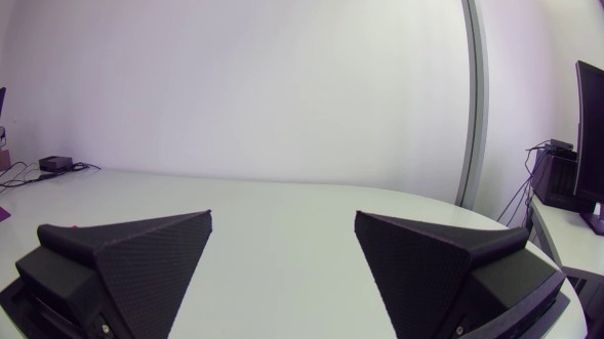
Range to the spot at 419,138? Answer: 0.794 metres
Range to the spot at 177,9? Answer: 0.636 metres
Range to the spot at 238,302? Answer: 0.271 metres
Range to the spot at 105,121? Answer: 0.736 metres
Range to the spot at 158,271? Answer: 0.062 metres
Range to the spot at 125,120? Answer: 0.741 metres
